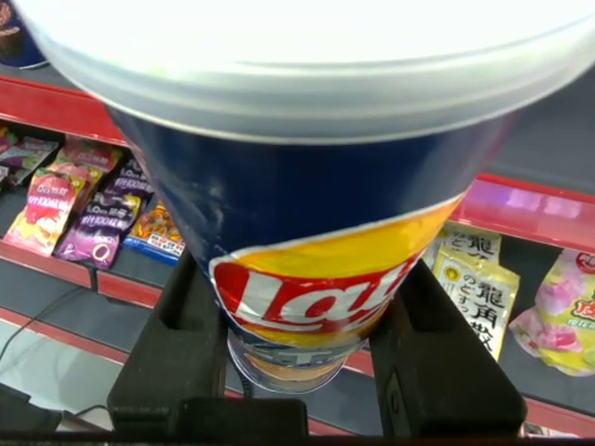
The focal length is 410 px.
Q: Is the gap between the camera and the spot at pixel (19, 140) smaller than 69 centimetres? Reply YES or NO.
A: NO
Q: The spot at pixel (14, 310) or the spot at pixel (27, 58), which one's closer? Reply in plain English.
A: The spot at pixel (27, 58), it seems.
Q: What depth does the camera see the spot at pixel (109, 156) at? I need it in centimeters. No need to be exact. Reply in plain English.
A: The depth is 82 centimetres.
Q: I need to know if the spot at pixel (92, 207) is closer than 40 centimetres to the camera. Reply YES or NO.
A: NO
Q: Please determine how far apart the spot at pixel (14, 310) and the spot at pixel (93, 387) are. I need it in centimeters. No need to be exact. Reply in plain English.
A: approx 30 centimetres
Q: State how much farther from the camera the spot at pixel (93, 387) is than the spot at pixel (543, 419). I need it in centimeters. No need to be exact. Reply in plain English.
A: 41 centimetres, approximately.
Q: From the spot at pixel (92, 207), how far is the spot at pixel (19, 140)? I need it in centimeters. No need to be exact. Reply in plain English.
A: They're about 31 centimetres apart.
